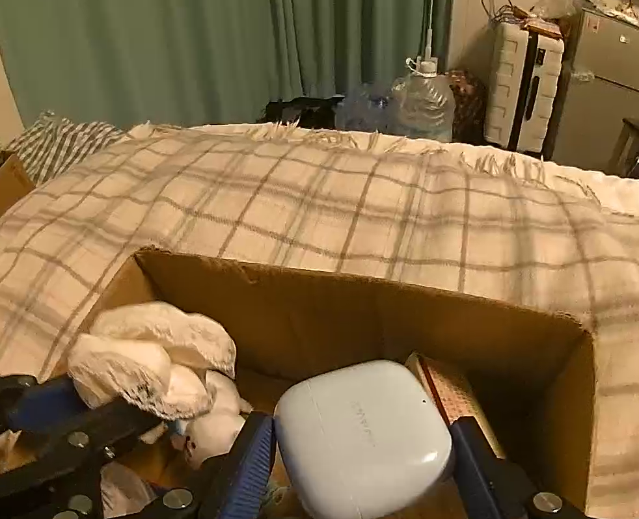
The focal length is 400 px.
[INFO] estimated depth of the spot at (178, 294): 20.3cm
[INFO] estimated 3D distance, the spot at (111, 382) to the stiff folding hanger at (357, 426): not found
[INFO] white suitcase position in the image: (523, 84)
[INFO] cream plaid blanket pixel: (429, 208)
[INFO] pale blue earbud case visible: yes
